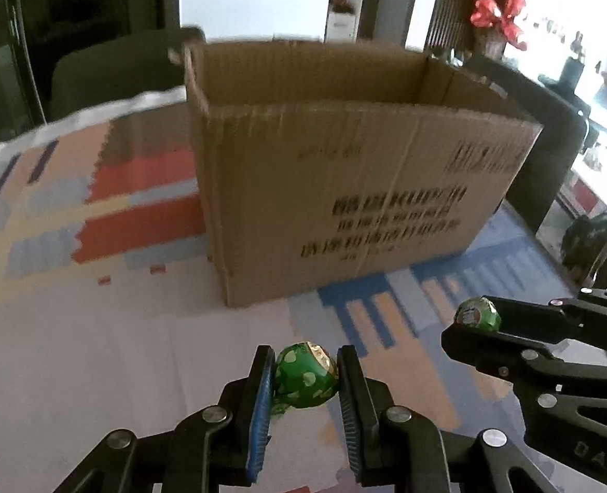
Is the gap between the camera and the patterned tablecloth at (49, 337) smaller than 80 mm?
Answer:
No.
At what distance from the camera does the green lollipop at (304, 382) appear (mm)? Reply in plain English.
Answer:
102 mm or so.
If you measured straight from pixel (196, 95) to the green lollipop at (304, 382) with a ruler, what would you get (mm)? Reply in plain English.
Answer:
The distance is about 127 mm.
How much is the distance from pixel (46, 190) to the patterned tablecloth at (49, 337) (mm)? Reply in plain English.
Answer:
Close to 227 mm.
